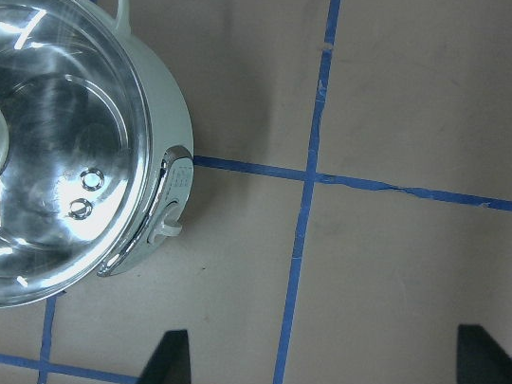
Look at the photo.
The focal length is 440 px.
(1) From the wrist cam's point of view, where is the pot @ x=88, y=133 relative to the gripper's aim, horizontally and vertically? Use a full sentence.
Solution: Aiming the tool tip at the pot without moving forward requires 198 millimeters to the left and 77 millimeters up.
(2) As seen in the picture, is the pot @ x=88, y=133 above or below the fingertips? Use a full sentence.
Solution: The pot @ x=88, y=133 appears above the fingertips in the picture.
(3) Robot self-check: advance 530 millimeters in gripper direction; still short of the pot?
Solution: no
